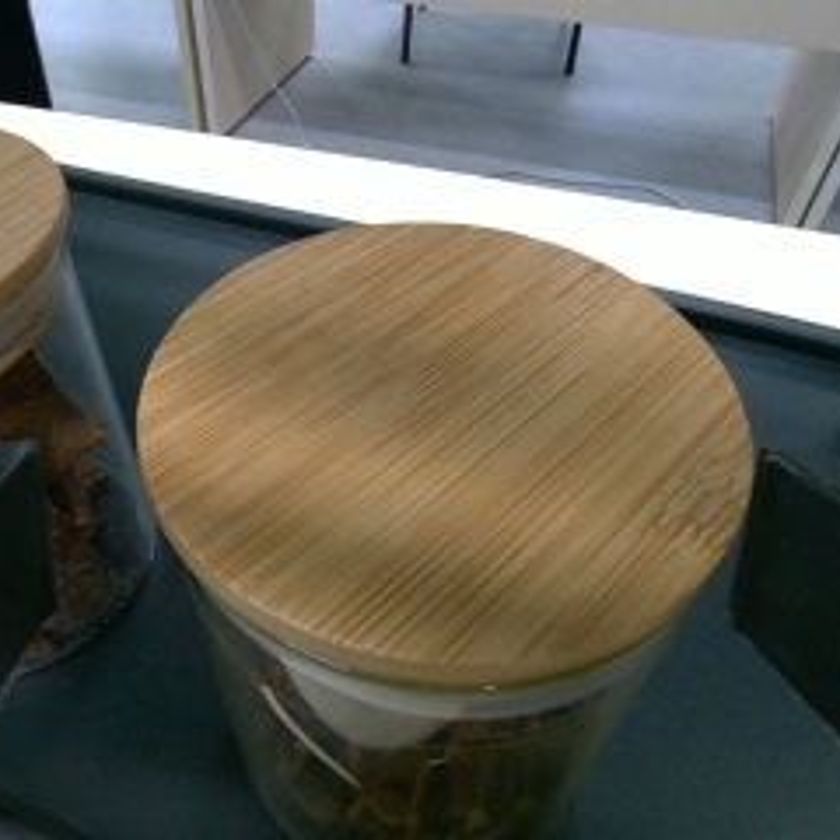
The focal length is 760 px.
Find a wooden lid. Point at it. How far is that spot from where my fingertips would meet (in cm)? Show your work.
Where the fingertips would meet: pixel (377, 465), depth ≈ 11.2 cm
Wooden lid: pixel (446, 435), depth ≈ 8.2 cm
Forward = object depth − fingertip depth = 8.2 − 11.2 = -3.0 cm
Right of the fingertips ≈ 0.5 cm
Down from the fingertips ≈ -0.5 cm
Straight-line distance = √(forward² + right² + down²) = √((-3.0)² + 0.5² + (-0.5)²) = 3.1 cm
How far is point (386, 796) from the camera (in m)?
0.093
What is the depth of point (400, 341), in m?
0.093
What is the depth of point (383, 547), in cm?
7.3
